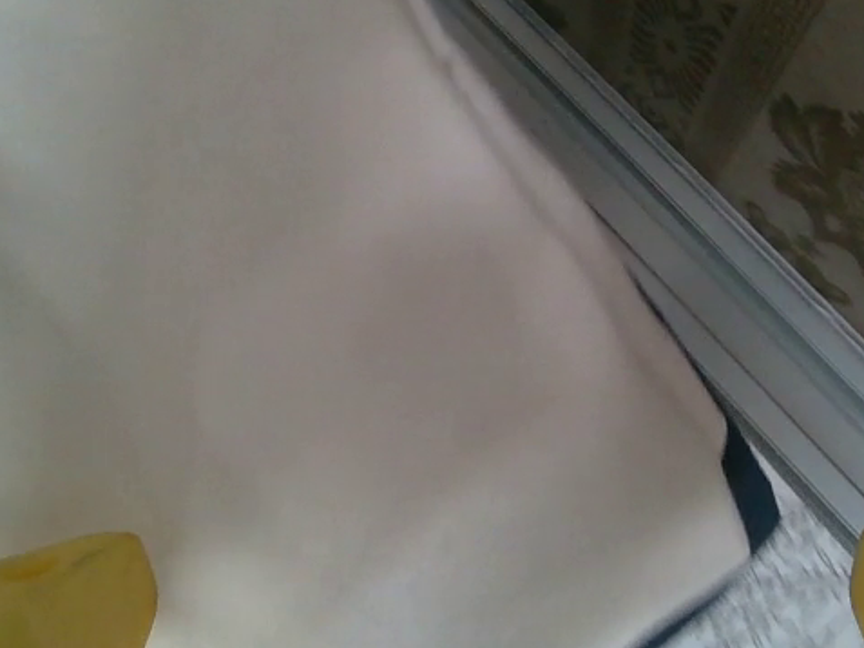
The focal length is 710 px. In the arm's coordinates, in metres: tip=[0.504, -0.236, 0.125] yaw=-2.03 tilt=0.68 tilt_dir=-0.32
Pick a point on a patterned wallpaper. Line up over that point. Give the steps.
Patterned wallpaper: at (852, 131)
Where the gripper would land: (512, 548)
Offset right in the image ≈ 0.077 m
Offset up in the image ≈ 0.087 m
Image right, in the arm's axes = (cos(yaw), sin(yaw)) = (cos(-2.03), sin(-2.03)) = (-0.443, -0.896)
Image up, in the arm's axes = (-sin(yaw), cos(yaw)) = (0.896, -0.443)
Move = offset right × image right + offset up × image up = 0.077 × (-0.443, -0.896) + 0.087 × (0.896, -0.443) = (0.044, -0.108) m
Target = tip + move = (0.504, -0.236) + (0.044, -0.108) = (0.548, -0.344) m
Length of the move = √(0.044² + (-0.108)²) = 0.117 m
Already lined up (within 0.02 m)? 0.117 ≥ 0.02, so no
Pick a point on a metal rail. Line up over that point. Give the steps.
Metal rail: at (671, 248)
Where the gripper would land: (512, 548)
Offset right in the image ≈ 0.046 m
Offset up in the image ≈ 0.085 m
Image right, in the arm's axes = (cos(yaw), sin(yaw)) = (cos(-2.03), sin(-2.03)) = (-0.443, -0.896)
Image up, in the arm's axes = (-sin(yaw), cos(yaw)) = (0.896, -0.443)
Move = offset right × image right + offset up × image up = 0.046 × (-0.443, -0.896) + 0.085 × (0.896, -0.443) = (0.056, -0.079) m
Target = tip + move = (0.504, -0.236) + (0.056, -0.079) = (0.560, -0.315) m
Length of the move = √(0.056² + (-0.079)²) = 0.097 m
Already lined up (within 0.02 m)? 0.097 ≥ 0.02, so no
